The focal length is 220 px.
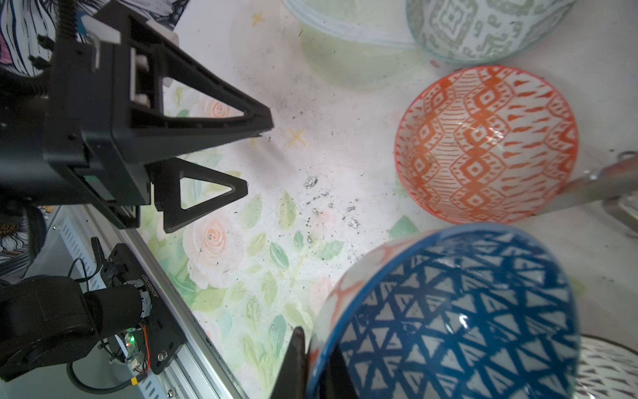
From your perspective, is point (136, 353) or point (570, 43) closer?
point (570, 43)

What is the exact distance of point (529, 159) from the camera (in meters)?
0.182

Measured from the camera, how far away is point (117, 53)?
9.6 centimetres

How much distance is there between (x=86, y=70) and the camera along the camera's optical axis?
0.326 ft

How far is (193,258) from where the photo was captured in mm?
328

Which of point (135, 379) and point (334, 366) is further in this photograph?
point (135, 379)

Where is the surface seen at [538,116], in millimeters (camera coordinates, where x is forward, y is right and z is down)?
(172, 174, -69)

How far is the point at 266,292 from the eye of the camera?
283mm

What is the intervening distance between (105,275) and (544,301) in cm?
51.9

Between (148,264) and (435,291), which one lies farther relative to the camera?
(148,264)

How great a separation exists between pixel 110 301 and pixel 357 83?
0.409 meters

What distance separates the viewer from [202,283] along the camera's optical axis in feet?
1.046

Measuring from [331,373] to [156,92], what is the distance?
135mm

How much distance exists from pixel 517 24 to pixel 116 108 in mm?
308

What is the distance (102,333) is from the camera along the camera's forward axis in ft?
0.935

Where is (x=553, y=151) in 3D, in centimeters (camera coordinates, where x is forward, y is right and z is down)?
(16.4, 17.7, -4.2)

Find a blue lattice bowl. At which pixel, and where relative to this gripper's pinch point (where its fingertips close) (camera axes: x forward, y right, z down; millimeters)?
(455, 311), offset (24, 77, -1)

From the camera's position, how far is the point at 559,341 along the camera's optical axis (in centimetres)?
9.5

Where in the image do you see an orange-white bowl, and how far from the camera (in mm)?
(483, 145), 207 mm
